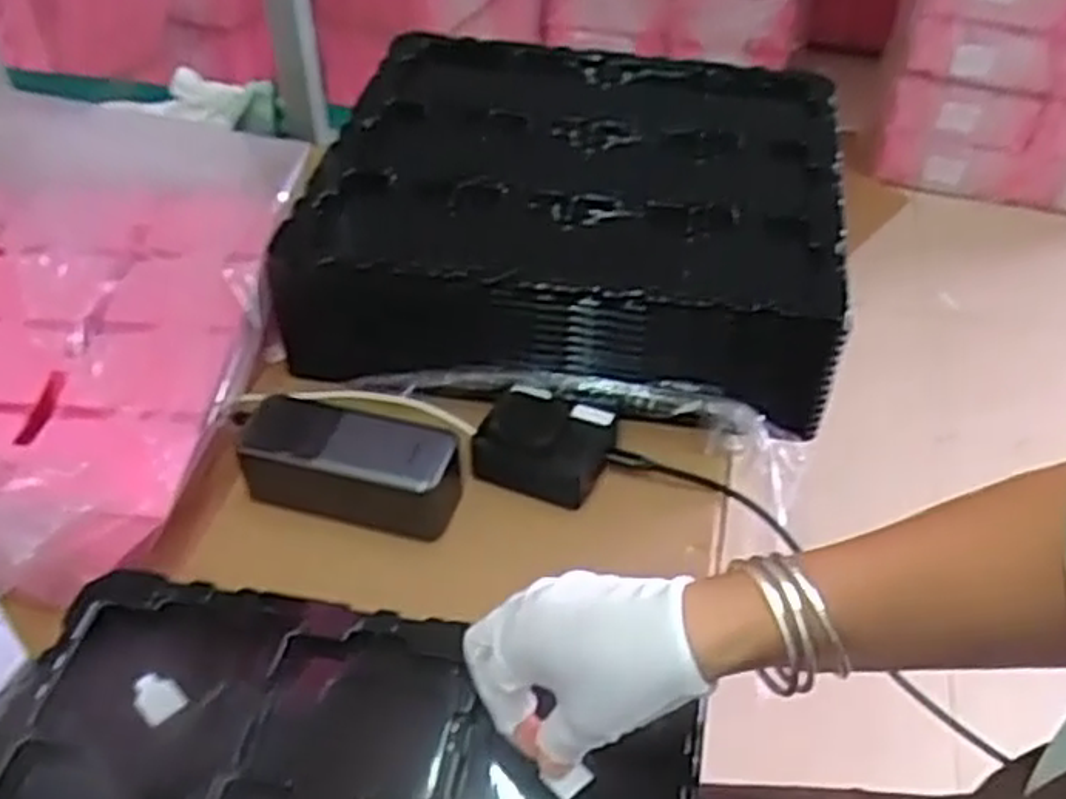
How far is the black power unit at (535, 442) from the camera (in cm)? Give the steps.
Edges: (479, 424), (606, 466)
Physical span ≈ 8.6 cm
Span in the image = √((606 − 479)² + (466 − 424)²) = 134 px
Focal length ≈ 990 px
Depth = focal length × physical span ÷ span in the image = 990 × 8.6 ÷ 134 = 63.5 cm
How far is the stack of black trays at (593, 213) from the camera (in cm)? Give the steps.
Edges: (273, 235), (846, 305)
Physical span ≈ 43.6 cm
Span in the image = √((846 − 273)² + (305 − 235)²) = 577 px
Depth = focal length × physical span ÷ span in the image = 990 × 43.6 ÷ 577 = 74.8 cm
